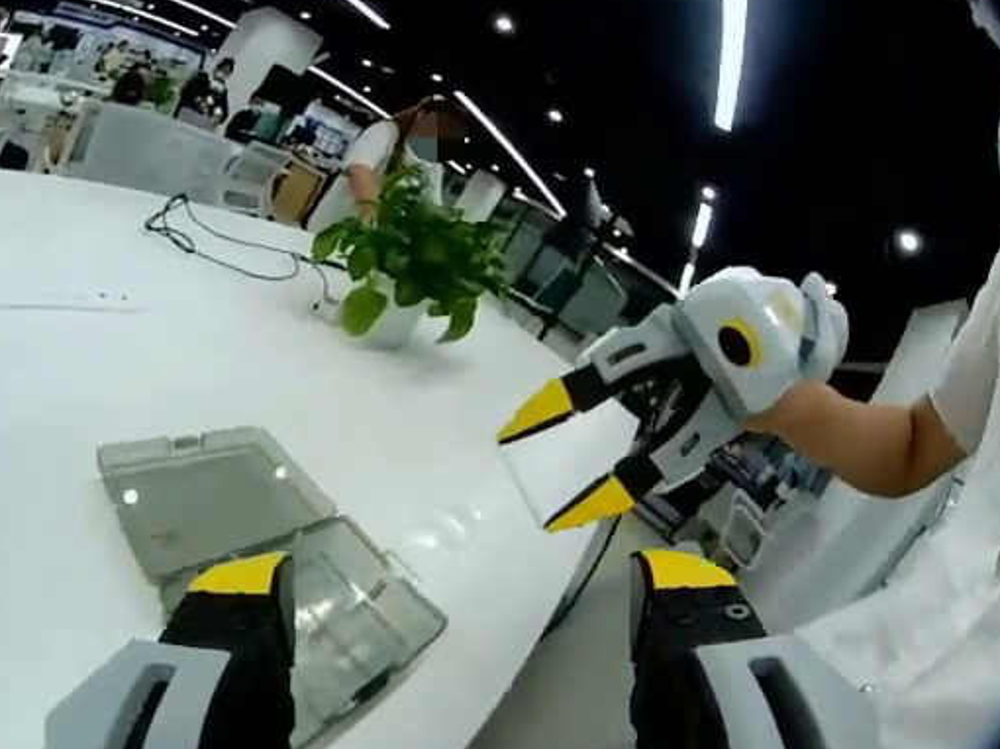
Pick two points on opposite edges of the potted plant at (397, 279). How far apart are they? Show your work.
True size ≈ 28.1 cm
Opposite edges: (341, 325), (469, 221)
Size in pixels = √((469 − 341)² + (325 − 221)²) = 165 px
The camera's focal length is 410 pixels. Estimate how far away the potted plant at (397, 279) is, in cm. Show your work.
Distance = focal length × true size ÷ size in pixels = 410 × 28.1 ÷ 165 = 69.8 cm
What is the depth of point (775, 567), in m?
1.694
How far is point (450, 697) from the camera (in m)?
0.240
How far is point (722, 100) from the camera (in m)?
1.692
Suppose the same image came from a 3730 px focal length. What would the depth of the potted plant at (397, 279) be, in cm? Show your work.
Distance = focal length × true size ÷ size in pixels = 3730 × 28.1 ÷ 165 = 635.2 cm
